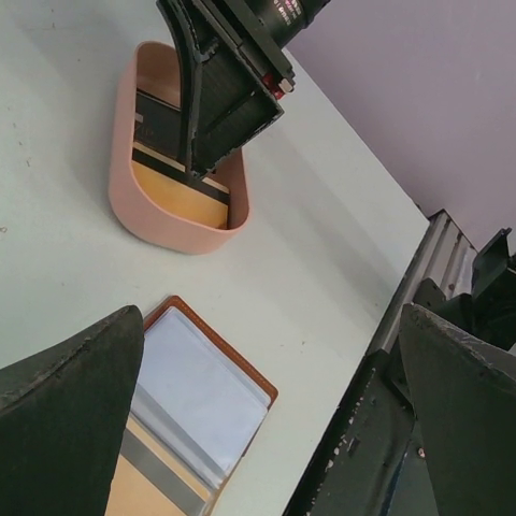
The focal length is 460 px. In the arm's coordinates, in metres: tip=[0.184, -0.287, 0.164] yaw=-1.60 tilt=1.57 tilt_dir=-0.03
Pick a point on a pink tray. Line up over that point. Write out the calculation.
Pink tray: pixel (167, 230)
Going straight down, the gripper lands at: (90, 443)
Offset right in the image ~ 0.008 m
Offset up in the image ~ 0.137 m
Image right, in the arm's axes = (cos(yaw), sin(yaw)) = (cos(-1.60), sin(-1.60)) = (-0.029, -1.000)
Image up, in the arm's axes = (-sin(yaw), cos(yaw)) = (1.000, -0.029)
Move = offset right * image right + offset up * image up = 0.008 * (-0.029, -1.000) + 0.137 * (1.000, -0.029) = (0.137, -0.012) m
Target = tip + move = (0.184, -0.287) + (0.137, -0.012) = (0.321, -0.299) m
Distance to move = sqrt(0.137**2 + (-0.012)**2) = 0.138 m
Lined up already (within 0.02 m)? 0.138 >= 0.02, so no
